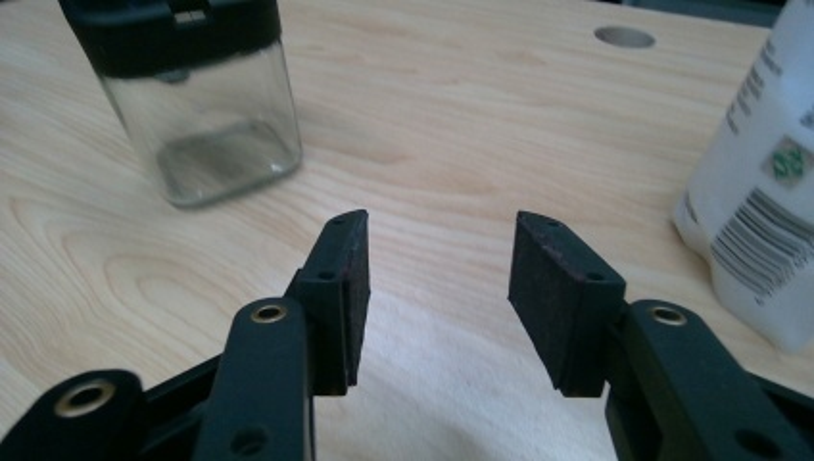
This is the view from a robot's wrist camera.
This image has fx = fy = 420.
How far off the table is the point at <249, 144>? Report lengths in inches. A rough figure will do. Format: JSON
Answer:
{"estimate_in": 1}
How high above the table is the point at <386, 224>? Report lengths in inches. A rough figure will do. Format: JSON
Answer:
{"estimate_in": 0}
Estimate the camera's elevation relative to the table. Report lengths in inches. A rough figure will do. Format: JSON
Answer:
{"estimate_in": 5}
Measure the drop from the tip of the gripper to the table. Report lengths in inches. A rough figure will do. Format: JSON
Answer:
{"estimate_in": 2}
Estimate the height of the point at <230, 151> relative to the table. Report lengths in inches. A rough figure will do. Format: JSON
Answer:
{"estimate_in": 1}
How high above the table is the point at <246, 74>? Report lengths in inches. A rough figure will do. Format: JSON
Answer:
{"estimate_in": 2}
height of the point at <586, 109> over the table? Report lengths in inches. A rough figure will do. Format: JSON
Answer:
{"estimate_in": 0}
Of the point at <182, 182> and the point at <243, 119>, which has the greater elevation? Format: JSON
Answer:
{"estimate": "point at <243, 119>"}
